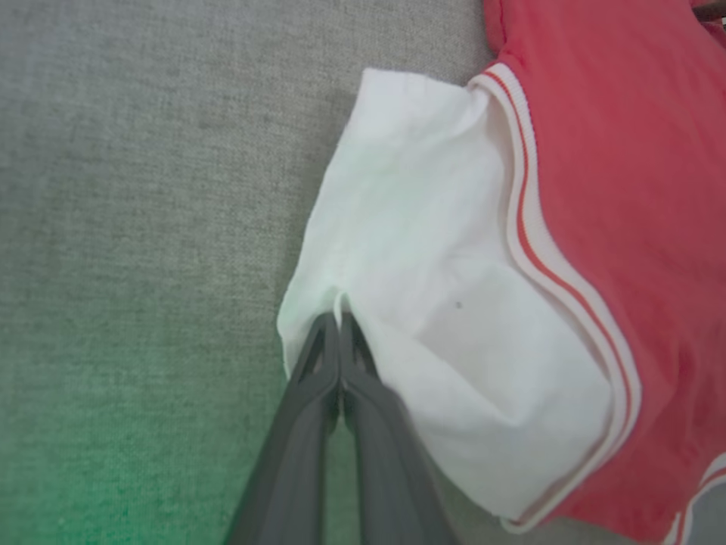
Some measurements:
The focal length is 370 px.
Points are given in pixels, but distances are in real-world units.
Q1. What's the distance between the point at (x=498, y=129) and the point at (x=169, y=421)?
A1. 0.130 m

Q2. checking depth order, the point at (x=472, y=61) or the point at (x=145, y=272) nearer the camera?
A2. the point at (x=145, y=272)

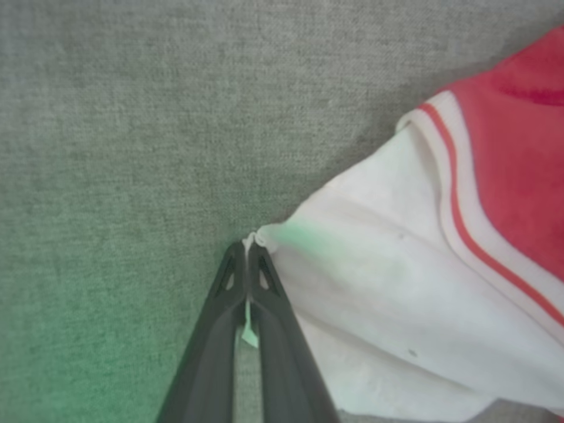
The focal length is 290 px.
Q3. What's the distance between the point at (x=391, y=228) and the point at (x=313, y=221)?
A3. 0.028 m

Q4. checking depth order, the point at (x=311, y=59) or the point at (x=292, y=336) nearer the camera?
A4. the point at (x=292, y=336)

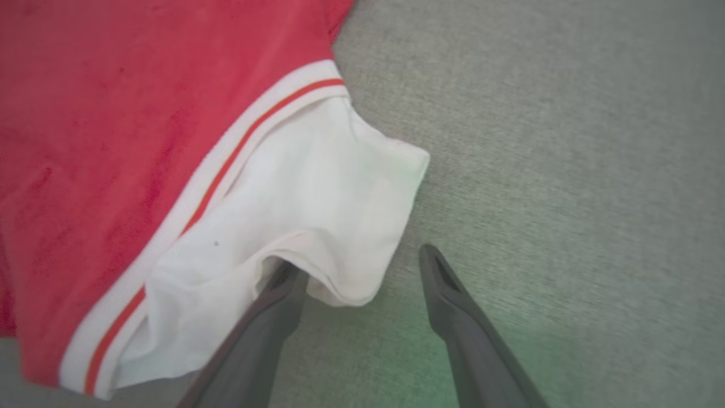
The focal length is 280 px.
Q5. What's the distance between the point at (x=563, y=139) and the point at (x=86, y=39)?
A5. 0.273 m

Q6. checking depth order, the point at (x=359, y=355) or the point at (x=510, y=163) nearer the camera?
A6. the point at (x=359, y=355)

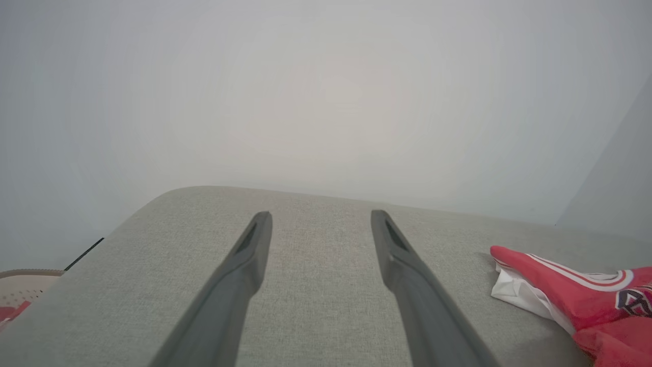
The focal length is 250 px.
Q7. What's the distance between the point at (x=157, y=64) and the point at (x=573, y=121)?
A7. 0.961 m

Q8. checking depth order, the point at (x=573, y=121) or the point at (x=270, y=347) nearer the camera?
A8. the point at (x=270, y=347)

